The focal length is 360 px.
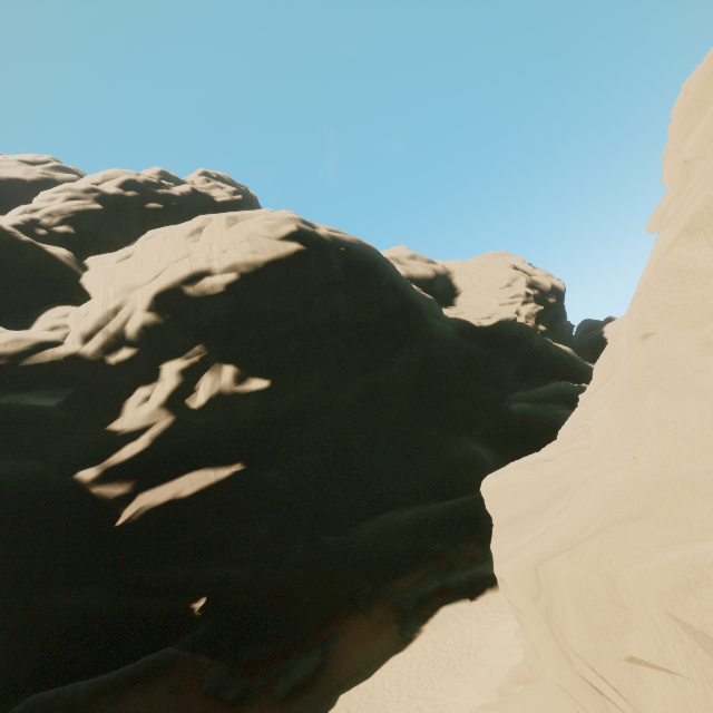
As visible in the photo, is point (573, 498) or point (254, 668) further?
point (254, 668)

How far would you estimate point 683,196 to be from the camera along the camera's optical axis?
8.91 metres

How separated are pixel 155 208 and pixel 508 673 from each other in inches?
2215

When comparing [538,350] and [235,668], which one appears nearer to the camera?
[235,668]

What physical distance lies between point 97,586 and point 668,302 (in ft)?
85.0

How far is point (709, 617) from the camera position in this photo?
3902 millimetres

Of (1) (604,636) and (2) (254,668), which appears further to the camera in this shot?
(2) (254,668)

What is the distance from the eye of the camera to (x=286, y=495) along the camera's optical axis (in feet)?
87.2

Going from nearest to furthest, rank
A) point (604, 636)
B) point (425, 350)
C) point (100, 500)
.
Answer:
1. point (604, 636)
2. point (100, 500)
3. point (425, 350)

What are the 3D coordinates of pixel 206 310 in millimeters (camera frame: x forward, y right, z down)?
(28531, -11992, -3700)

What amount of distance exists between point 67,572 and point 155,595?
472 cm

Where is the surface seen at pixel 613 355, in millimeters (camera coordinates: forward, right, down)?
(14773, 10641, -23)

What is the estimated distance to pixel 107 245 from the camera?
4281 centimetres

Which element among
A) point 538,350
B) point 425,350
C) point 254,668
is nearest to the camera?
point 254,668

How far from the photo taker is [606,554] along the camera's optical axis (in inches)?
226

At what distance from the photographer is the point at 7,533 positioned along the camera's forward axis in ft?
59.6

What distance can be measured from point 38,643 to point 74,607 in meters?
1.62

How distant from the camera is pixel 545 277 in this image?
72.9m

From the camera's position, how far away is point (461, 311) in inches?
2598

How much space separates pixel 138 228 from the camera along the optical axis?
4616cm

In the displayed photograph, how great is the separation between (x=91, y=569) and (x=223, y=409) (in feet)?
37.2

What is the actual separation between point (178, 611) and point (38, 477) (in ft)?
37.5

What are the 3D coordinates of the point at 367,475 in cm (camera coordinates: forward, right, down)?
(2802, 83, 932)
